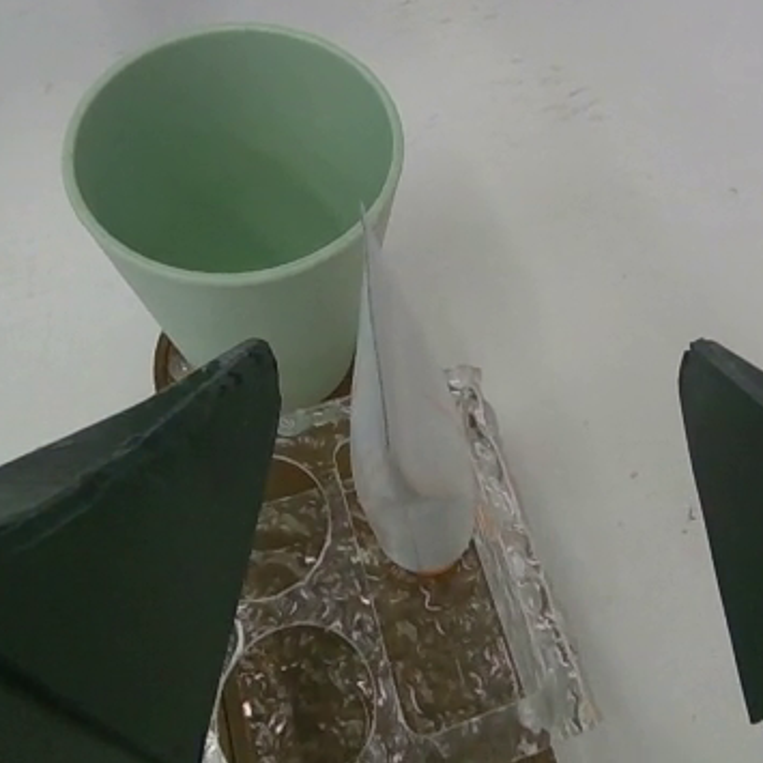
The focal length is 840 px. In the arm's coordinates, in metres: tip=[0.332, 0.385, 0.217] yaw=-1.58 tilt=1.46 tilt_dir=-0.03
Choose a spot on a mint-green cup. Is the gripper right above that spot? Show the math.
Mint-green cup: pixel (231, 153)
Going straight down, the gripper lands at: (418, 594)
Gap right in the picture ≈ -0.073 m
Gap up in the picture ≈ 0.114 m
Picture right, in the arm's axes = (cos(yaw), sin(yaw)) = (cos(-1.58), sin(-1.58)) = (-0.009, -1.000)
Picture up, in the arm's axes = (-sin(yaw), cos(yaw)) = (1.000, -0.009)
Move = gap right × picture right + gap up × picture up = -0.073 × (-0.009, -1.000) + 0.114 × (1.000, -0.009) = (0.115, 0.072) m
Target = tip + move = (0.332, 0.385) + (0.115, 0.072) = (0.447, 0.457) m
Length of the move = √(0.115² + 0.072²) = 0.136 m
Lined up (within 0.02 m)? 0.136 ≥ 0.02, so no
